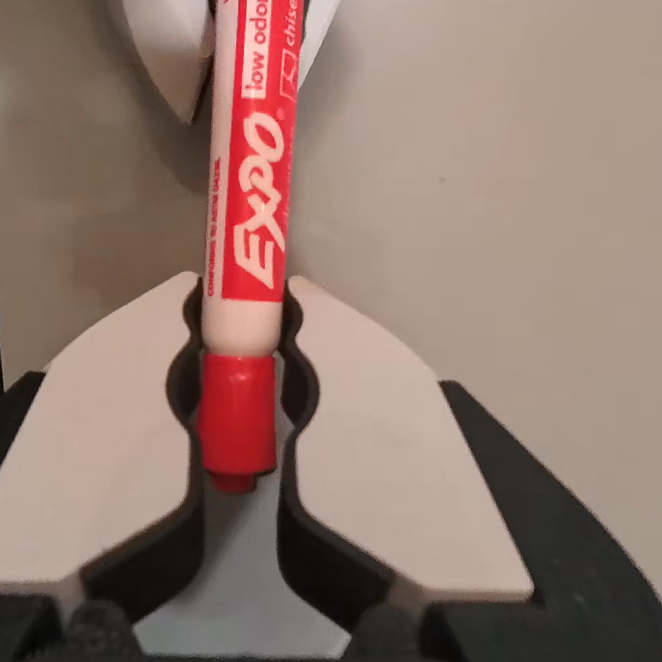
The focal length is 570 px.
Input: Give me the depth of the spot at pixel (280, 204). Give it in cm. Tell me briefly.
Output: Approximately 11.3 cm.
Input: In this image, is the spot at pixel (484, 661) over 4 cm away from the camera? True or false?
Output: true
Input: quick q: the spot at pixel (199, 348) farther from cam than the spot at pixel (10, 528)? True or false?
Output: true
